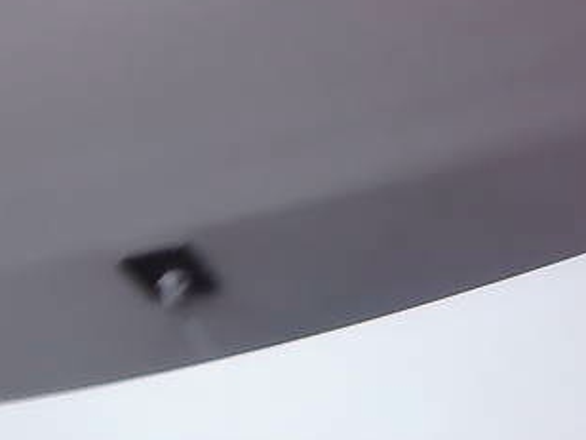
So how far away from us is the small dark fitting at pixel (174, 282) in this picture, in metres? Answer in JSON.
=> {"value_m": 0.952}
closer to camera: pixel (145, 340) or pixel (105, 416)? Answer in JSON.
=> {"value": "pixel (105, 416)"}
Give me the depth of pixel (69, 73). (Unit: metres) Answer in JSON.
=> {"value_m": 0.730}
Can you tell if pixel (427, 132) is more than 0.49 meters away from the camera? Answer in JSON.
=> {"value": true}
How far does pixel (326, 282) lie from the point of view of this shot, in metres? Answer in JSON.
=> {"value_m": 0.933}
